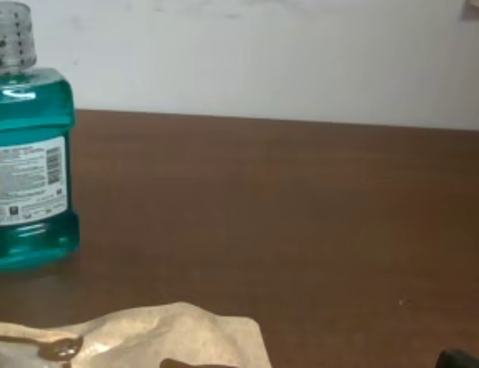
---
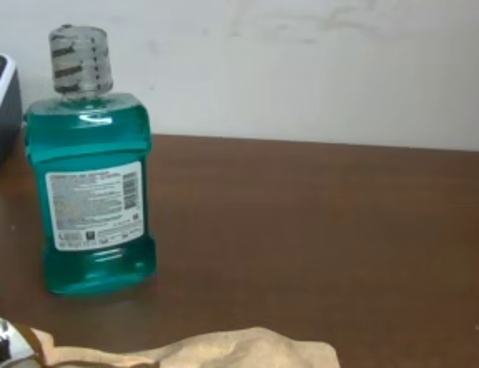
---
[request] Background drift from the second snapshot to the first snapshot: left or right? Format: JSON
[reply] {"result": "left"}
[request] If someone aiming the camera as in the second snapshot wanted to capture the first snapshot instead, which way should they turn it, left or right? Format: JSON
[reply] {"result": "right"}
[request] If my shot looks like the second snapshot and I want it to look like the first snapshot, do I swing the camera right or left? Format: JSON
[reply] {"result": "right"}
